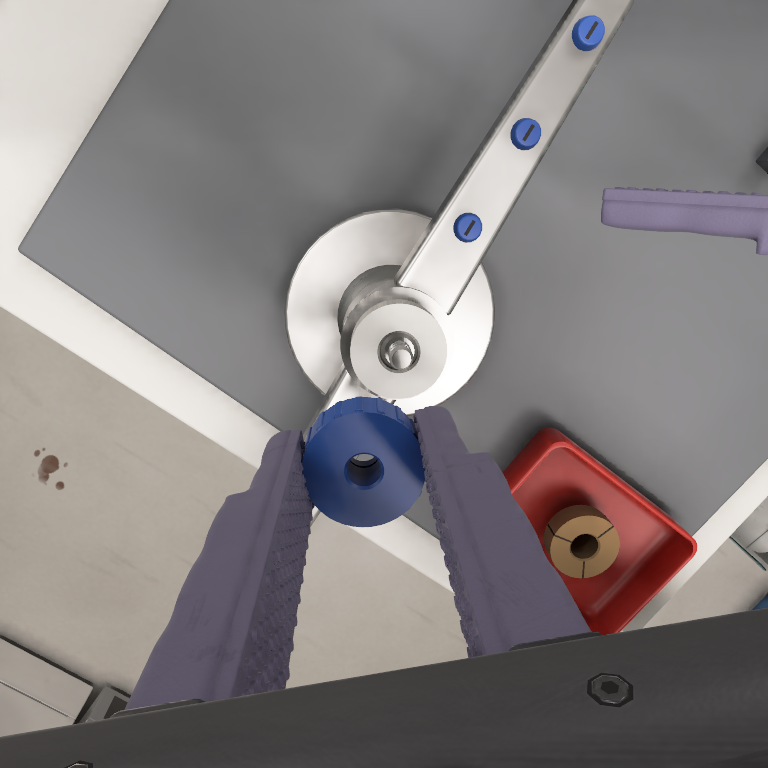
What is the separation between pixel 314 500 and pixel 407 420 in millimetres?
38

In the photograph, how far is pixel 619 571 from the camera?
41.0 centimetres

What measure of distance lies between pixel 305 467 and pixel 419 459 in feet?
0.11

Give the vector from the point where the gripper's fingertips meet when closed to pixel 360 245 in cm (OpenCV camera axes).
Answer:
(-0.6, -9.9, 13.3)

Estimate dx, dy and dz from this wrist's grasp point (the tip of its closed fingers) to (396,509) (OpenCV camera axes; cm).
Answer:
(1.1, 1.6, -1.3)

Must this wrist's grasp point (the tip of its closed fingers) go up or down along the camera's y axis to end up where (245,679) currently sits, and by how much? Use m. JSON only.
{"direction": "down", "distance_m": 0.024}

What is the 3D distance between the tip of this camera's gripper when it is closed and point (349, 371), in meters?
0.08

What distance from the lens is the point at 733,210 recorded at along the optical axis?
17.3 centimetres

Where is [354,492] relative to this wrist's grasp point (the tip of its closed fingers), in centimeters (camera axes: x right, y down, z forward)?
(-0.2, 1.1, -1.5)

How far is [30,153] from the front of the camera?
0.34m

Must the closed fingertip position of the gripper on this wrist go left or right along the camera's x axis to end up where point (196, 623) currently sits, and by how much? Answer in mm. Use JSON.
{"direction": "left", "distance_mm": 26}

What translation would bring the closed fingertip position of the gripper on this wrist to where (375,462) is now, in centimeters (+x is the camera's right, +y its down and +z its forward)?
(0.4, 0.3, 0.0)

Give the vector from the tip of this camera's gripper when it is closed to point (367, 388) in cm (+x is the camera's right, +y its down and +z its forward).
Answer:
(-0.1, -2.1, 7.9)

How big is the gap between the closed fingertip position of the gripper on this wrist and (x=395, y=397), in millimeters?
70

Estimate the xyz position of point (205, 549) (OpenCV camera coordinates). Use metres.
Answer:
(-0.039, 0.036, 0.134)

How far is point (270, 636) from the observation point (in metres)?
0.12

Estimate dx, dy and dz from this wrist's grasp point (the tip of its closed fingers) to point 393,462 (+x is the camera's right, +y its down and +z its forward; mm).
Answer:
(10, 1, -17)

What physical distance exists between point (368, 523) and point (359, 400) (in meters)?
0.04

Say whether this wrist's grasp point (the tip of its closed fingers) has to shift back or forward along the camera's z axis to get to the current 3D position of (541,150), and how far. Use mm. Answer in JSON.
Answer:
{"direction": "forward", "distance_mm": 59}

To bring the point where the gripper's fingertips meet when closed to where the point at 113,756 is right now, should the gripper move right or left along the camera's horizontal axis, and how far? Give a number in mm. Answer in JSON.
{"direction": "left", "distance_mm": 23}
